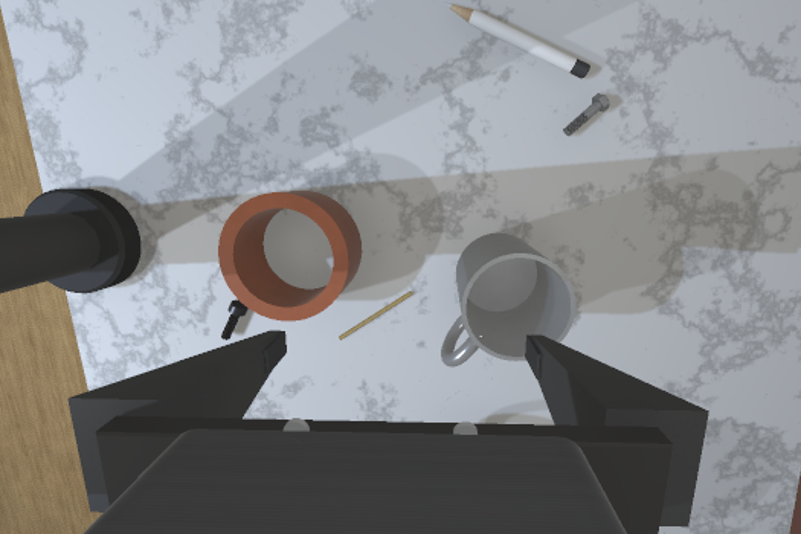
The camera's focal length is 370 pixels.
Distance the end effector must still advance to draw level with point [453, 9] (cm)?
~17.6 cm
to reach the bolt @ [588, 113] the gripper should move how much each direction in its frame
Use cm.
12.9 cm right, 11.0 cm up, 17.0 cm forward
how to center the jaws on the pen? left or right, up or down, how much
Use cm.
7.7 cm right, 16.3 cm up
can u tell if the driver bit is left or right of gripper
left
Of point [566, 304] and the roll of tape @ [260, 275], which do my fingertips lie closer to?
point [566, 304]
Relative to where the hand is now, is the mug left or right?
right
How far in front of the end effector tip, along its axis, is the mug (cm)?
~17.6 cm
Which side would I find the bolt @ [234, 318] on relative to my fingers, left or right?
left
